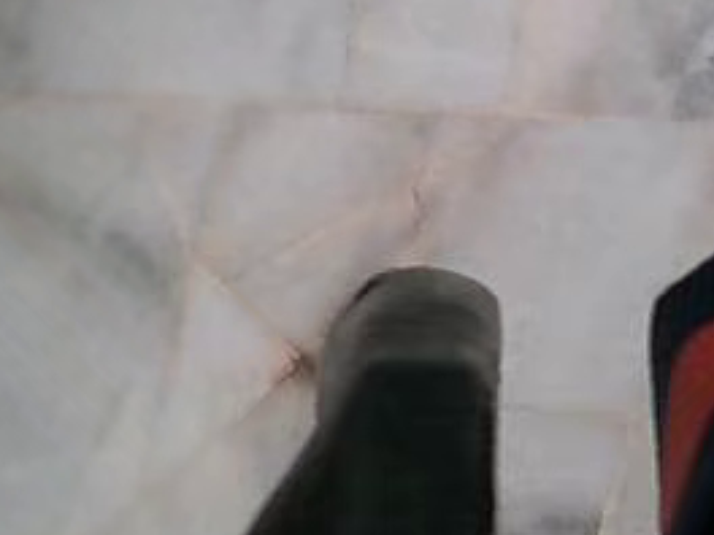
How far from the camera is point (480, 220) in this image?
2.591 feet

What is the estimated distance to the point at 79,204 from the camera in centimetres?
93.1

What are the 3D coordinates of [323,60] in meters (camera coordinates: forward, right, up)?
(0.873, -0.025, 0.165)

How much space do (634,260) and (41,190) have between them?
0.502 metres

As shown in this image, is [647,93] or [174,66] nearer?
[647,93]

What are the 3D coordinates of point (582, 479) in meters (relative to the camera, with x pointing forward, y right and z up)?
(0.722, 0.152, -0.143)

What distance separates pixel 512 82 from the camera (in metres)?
0.805

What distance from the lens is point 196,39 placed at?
92.4 cm

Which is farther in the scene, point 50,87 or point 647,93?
point 50,87

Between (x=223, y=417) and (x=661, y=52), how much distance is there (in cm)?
42.2

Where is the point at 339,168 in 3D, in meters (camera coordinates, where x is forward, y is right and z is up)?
(0.843, -0.012, 0.076)

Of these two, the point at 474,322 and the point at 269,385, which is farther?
the point at 269,385

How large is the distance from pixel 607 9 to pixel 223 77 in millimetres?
317

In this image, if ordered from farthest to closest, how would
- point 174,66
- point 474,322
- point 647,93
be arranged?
1. point 174,66
2. point 647,93
3. point 474,322

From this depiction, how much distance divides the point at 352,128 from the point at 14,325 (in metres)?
0.324

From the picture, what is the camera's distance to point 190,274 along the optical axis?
0.874m

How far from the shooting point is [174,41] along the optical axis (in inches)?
36.73

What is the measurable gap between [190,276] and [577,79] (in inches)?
13.22

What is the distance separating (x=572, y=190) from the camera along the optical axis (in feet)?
2.517

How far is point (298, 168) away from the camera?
0.857 metres

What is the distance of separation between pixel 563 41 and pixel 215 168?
29.4cm

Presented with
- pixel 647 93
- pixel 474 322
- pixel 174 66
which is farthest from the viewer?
pixel 174 66

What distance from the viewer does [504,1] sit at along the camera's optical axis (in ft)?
2.707
